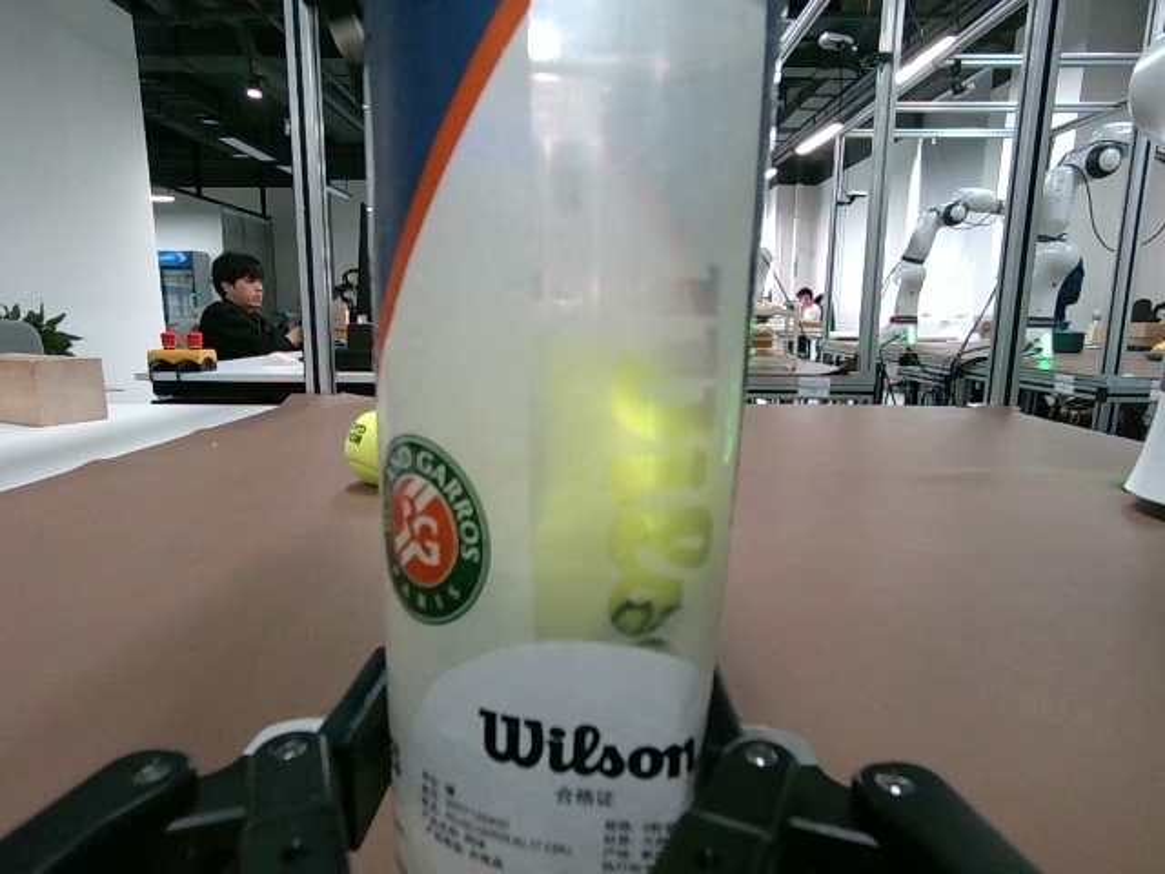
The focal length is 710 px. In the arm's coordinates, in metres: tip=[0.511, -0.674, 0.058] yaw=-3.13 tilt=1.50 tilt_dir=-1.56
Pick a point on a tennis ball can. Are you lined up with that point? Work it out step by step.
Tennis ball can: pixel (568, 146)
Spot straight below the gripper: below the image
Offset right in the image ~ 0.008 m
Offset up in the image ~ -0.056 m, after correcting for the viewing angle (in raw pixels, the point is above the landing spot)
Image right, in the arm's axes = (cos(yaw), sin(yaw)) = (cos(-3.13), sin(-3.13)) = (-1.000, -0.012)
Image up, in the arm's axes = (-sin(yaw), cos(yaw)) = (0.012, -1.000)
Move = offset right * image right + offset up * image up = 0.008 * (-1.000, -0.012) + (-0.056) * (0.012, -1.000) = (-0.009, 0.056) m
New position = tip + move = (0.511, -0.674) + (-0.009, 0.056) = (0.502, -0.618) m
Distance to move = sqrt((-0.009)**2 + 0.056**2) = 0.057 m
Lined up (within 0.02 m)? 0.057 >= 0.02, so no
